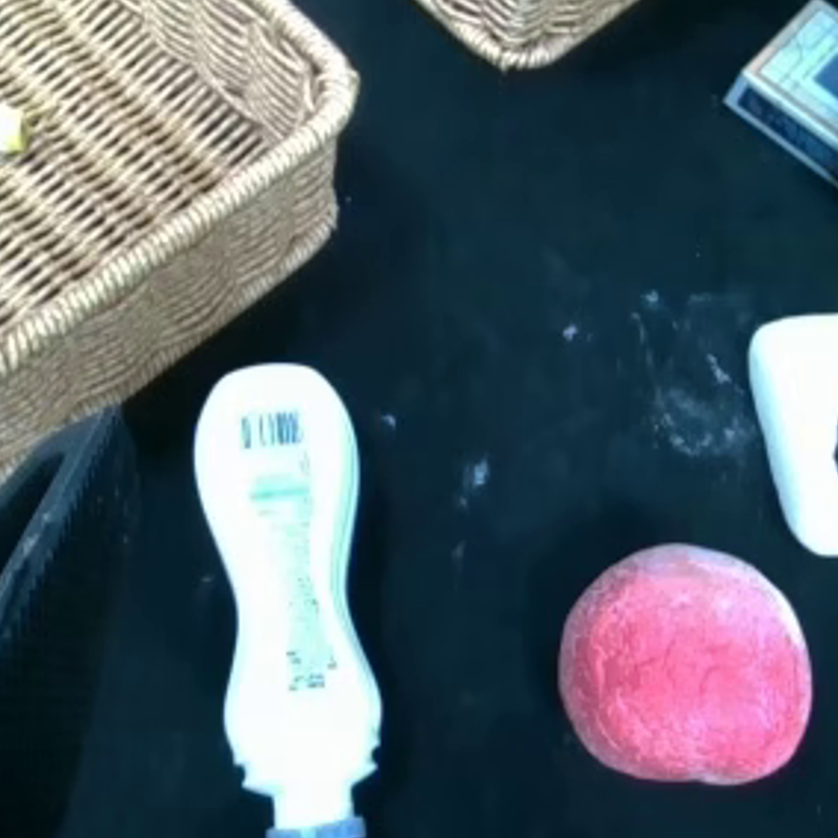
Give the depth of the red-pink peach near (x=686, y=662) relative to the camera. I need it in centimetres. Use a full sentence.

The camera is separated from the red-pink peach near (x=686, y=662) by 24.3cm.

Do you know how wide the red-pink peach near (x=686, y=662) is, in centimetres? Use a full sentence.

To grasp the red-pink peach near (x=686, y=662), the gripper must open about 6.7cm.

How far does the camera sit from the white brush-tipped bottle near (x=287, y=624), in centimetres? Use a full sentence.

The distance from the camera to the white brush-tipped bottle near (x=287, y=624) is 26.0cm.

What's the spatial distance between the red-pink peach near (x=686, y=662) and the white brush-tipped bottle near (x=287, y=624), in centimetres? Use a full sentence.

The segment joining the red-pink peach near (x=686, y=662) and the white brush-tipped bottle near (x=287, y=624) has a length of 10.5cm.

